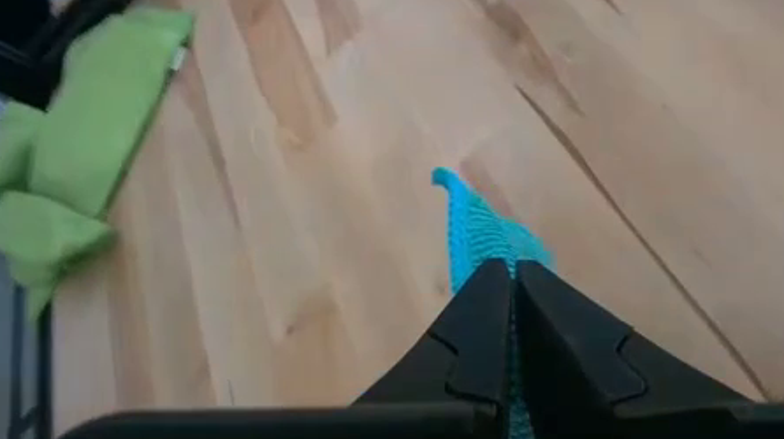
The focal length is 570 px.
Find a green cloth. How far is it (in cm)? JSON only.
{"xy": [64, 150], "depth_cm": 43.9}
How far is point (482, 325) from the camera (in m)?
0.076
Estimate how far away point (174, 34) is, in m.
0.456
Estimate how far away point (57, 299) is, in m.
0.421
